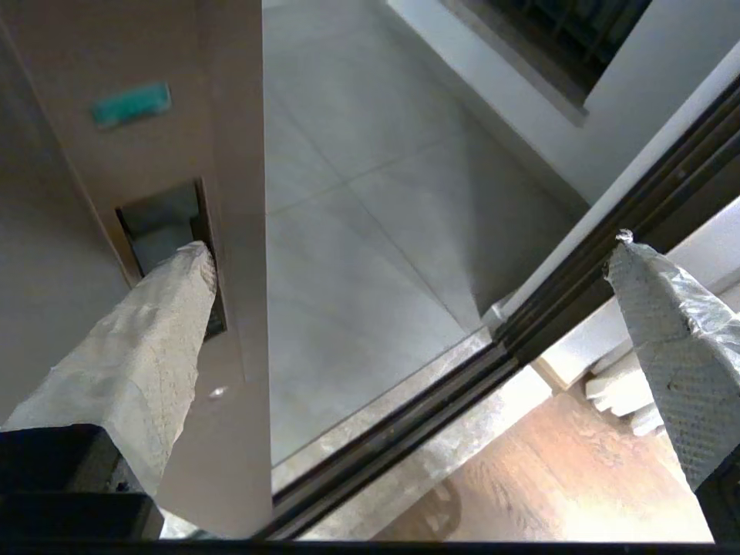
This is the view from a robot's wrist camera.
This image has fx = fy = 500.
(1) Is the surface at [533, 129] nearer to the point the photo was taken from than the surface at [718, 31]?
1: Yes
2: No
Solution: 2
(2) quick check: the surface at [419, 415] or the surface at [469, 99] closer to cam?
1: the surface at [469, 99]
2: the surface at [419, 415]
Solution: 2
(3) So which is further, the surface at [347, 240] or the surface at [341, 486]?
1: the surface at [347, 240]
2: the surface at [341, 486]
Solution: 1
(4) How far does the camera sit from the surface at [517, 44]?
1: 5.25 m
2: 2.87 m
3: 9.62 m
4: 1.57 m
Solution: 4
(5) Let me check the distance from the surface at [347, 240] to the surface at [341, 486].
1: 0.45 m
2: 0.94 m
3: 0.65 m
Solution: 3
